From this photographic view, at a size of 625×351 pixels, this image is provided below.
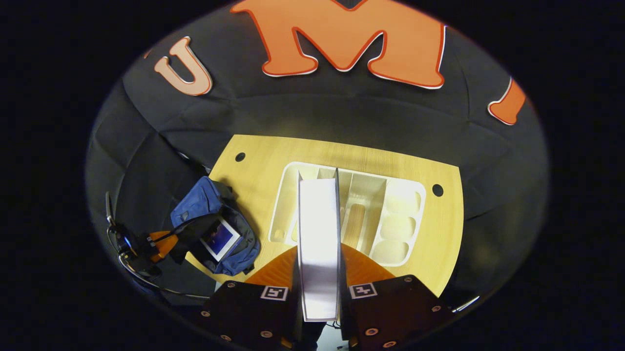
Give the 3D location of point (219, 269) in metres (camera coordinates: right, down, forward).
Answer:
(-0.337, 0.363, 0.391)

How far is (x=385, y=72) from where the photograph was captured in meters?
0.193

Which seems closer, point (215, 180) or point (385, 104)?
point (385, 104)

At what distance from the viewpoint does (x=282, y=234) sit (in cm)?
44.5

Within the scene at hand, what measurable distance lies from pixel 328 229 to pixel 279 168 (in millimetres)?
528

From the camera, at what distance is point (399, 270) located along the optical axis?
368 mm

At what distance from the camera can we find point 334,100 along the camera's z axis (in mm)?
328

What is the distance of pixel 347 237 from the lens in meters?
0.446

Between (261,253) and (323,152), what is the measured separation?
1.597 feet

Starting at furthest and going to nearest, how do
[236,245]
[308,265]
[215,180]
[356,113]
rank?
[215,180] > [236,245] > [356,113] > [308,265]

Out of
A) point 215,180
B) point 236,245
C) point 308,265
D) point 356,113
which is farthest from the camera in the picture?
point 215,180

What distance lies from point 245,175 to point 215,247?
36.3cm

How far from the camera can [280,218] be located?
40.6 centimetres

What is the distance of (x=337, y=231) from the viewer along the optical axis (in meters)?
0.110

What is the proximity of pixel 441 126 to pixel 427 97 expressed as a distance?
0.112 m

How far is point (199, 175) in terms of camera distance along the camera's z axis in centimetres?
87.7

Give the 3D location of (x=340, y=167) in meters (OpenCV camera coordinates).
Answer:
(0.093, -0.049, 0.563)

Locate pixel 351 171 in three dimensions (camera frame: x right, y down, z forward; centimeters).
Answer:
(8.3, -2.0, 34.2)

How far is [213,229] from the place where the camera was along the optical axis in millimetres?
470

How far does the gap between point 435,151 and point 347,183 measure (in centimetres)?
34.7

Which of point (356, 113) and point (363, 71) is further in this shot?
point (356, 113)

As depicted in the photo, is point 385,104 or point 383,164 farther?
point 383,164

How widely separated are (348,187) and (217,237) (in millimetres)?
502
